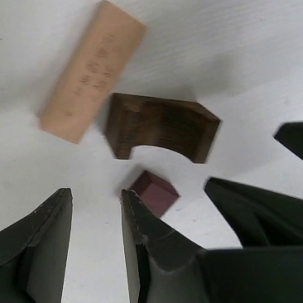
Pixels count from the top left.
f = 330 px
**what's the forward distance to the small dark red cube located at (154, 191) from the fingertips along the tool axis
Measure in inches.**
Roughly 1.6 inches.

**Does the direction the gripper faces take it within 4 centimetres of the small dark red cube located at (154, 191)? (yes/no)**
no

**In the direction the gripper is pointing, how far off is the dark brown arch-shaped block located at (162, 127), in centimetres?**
Roughly 5.5 centimetres ahead of the tips.

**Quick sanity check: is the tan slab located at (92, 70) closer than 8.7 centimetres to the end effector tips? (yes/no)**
yes

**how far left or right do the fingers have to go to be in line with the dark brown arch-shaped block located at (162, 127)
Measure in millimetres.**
Approximately 39 millimetres to the right.

